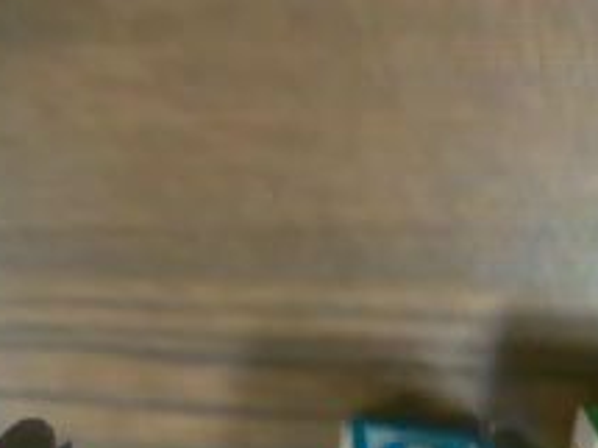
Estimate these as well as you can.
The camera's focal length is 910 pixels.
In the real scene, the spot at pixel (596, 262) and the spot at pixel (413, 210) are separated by 3.7 cm, point to point.
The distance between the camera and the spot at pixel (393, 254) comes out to 17.7 cm.
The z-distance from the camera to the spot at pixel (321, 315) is 18.0 cm.
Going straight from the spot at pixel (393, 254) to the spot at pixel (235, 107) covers 4.2 cm.
